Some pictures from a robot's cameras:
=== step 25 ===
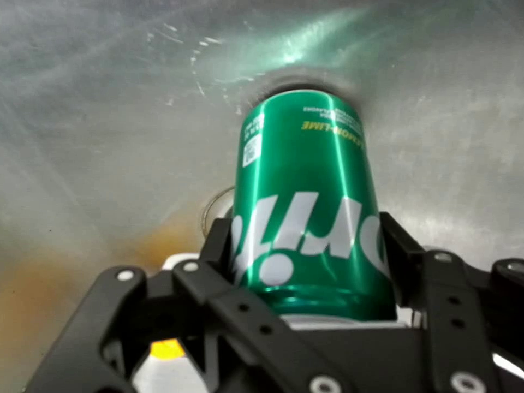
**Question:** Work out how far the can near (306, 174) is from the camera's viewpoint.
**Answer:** 0.130 m.

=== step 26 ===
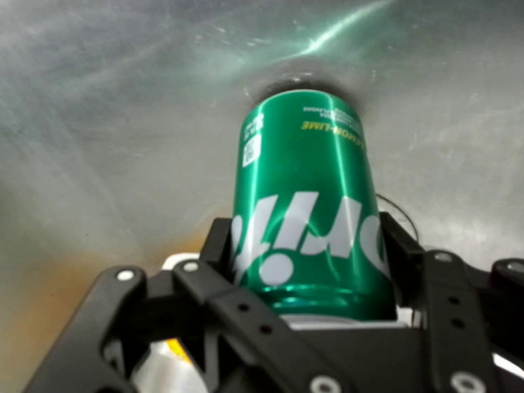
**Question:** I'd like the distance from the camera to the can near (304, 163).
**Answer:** 0.132 m.

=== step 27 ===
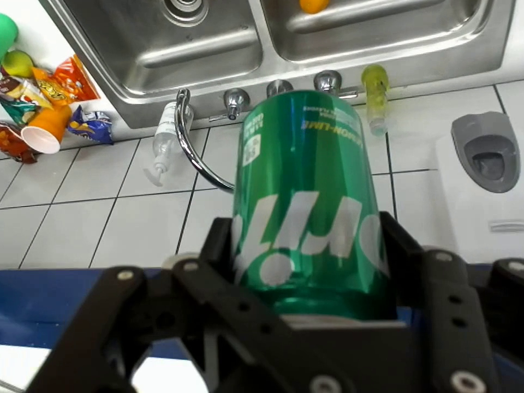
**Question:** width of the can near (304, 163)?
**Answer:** 0.052 m.

